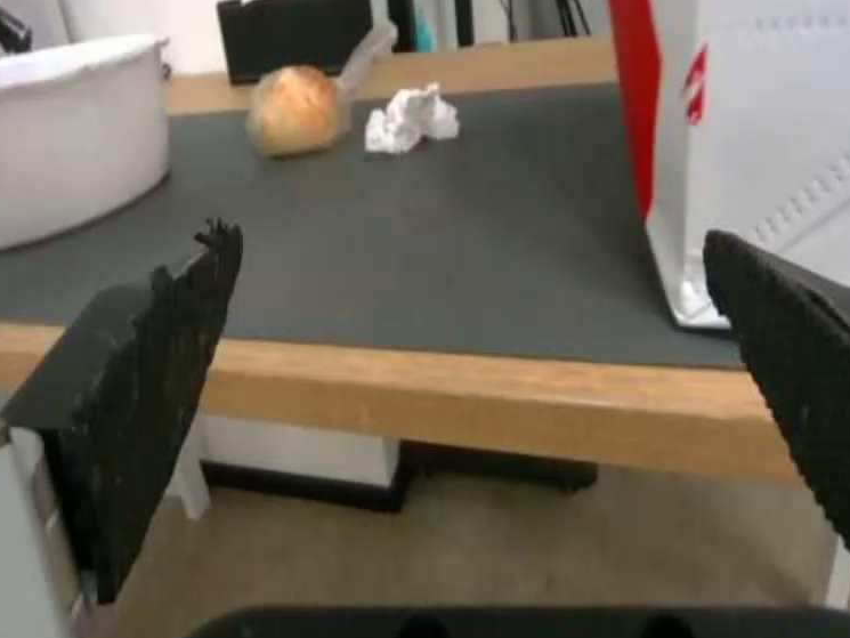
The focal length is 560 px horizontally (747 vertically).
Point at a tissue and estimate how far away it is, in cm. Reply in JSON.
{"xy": [418, 114], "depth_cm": 48.9}
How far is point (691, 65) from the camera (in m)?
0.220
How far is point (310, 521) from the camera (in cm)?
127.3
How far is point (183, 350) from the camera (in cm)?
9.9
